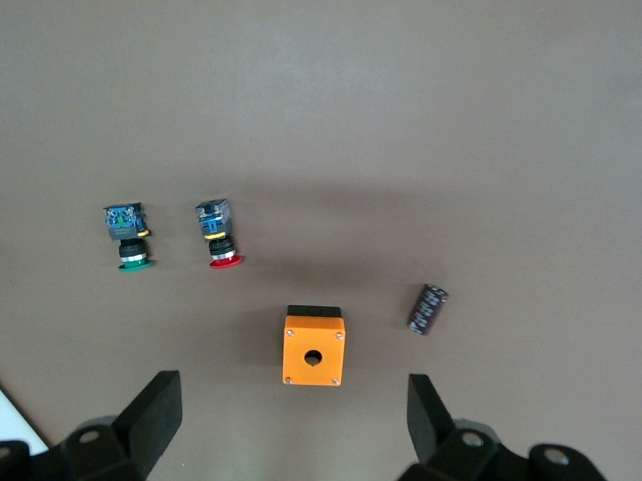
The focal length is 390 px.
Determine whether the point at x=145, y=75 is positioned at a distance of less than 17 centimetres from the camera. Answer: No
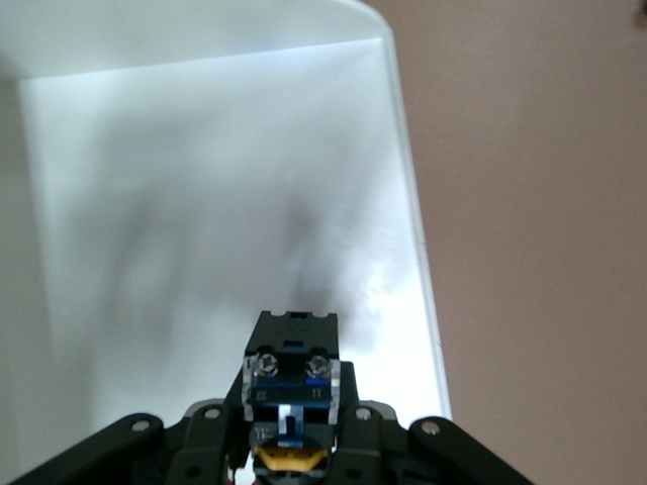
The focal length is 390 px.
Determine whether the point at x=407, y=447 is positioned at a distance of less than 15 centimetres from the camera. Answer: Yes
